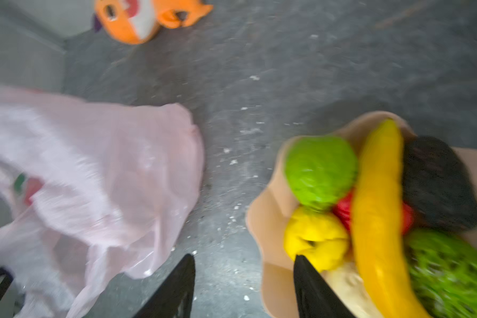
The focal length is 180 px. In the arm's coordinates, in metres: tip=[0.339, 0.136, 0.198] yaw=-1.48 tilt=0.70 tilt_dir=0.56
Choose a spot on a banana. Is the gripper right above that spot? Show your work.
Banana: pixel (379, 208)
Spot straight below the gripper: (285, 222)
Offset right in the image ≈ 0.084 m
Offset up in the image ≈ 0.022 m
Image right, in the arm's axes = (cos(yaw), sin(yaw)) = (cos(-1.48), sin(-1.48)) = (0.091, -0.996)
Image up, in the arm's axes = (-sin(yaw), cos(yaw)) = (0.996, 0.091)
Move = offset right * image right + offset up * image up = 0.084 * (0.091, -0.996) + 0.022 * (0.996, 0.091) = (0.030, -0.082) m
New position = tip + move = (0.339, 0.136) + (0.030, -0.082) = (0.369, 0.054) m
Length of the move = sqrt(0.030^2 + (-0.082)^2) = 0.087 m
Lined up (within 0.02 m)? 0.087 >= 0.02, so no
